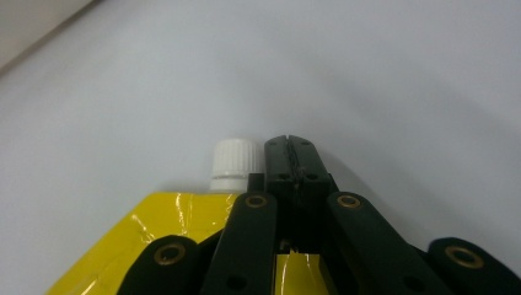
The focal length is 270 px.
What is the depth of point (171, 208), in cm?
9.2
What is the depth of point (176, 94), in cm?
13.7
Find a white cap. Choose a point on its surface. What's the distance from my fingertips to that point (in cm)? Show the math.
Where the fingertips would meet: at (281, 162), depth: about 11.2 cm
White cap: at (237, 155), depth: about 9.2 cm
Forward = object depth - fingertip depth = 9.2 - 11.2 = -2.0 cm
Right of the fingertips: about -1.6 cm
Down from the fingertips: about -0.4 cm
Total distance = sqrt(forward^2 + right^2 + down^2) = sqrt((-2.0)^2 + (-1.6)^2 + (-0.4)^2) = 2.6 cm
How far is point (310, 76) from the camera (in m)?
0.131
